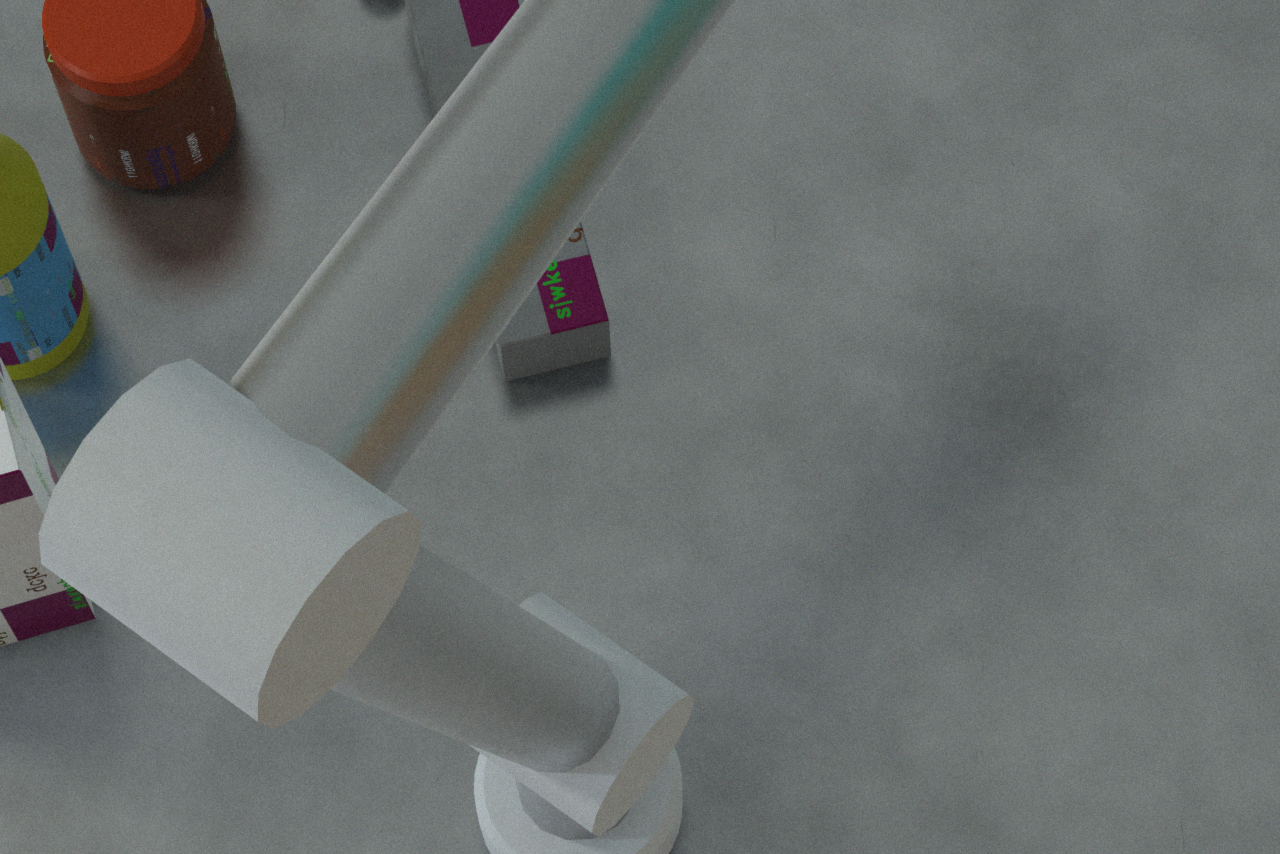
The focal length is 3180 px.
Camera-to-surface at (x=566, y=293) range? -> 1.33 m
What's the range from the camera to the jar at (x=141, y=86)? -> 1.32 m
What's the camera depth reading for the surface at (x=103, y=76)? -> 1.31 m
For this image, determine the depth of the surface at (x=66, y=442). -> 1.35 m
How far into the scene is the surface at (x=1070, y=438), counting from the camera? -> 1.34 m
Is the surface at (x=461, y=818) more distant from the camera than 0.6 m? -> Yes
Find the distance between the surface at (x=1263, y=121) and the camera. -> 1.40 m
